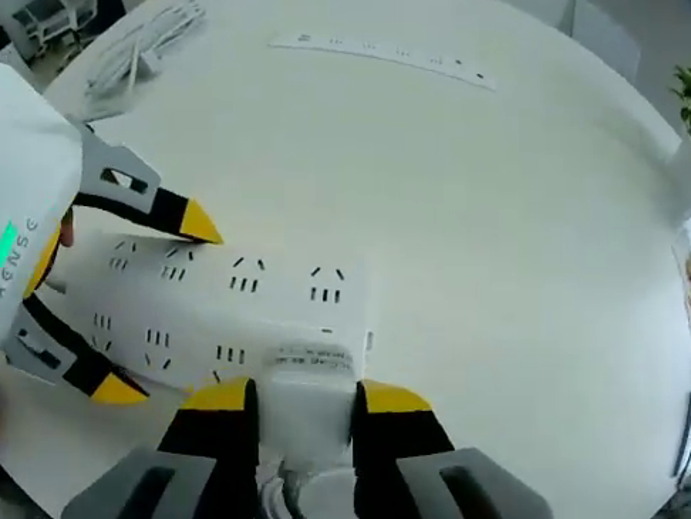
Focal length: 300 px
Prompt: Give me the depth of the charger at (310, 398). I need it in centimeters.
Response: Approx. 9.4cm

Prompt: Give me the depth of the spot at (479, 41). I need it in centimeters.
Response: Approx. 35.9cm

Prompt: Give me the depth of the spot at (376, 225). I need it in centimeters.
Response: Approx. 21.0cm

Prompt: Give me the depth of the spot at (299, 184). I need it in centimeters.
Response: Approx. 21.7cm

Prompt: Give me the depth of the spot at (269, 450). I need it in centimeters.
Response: Approx. 8.7cm

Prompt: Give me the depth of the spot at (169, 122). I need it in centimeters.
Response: Approx. 23.3cm

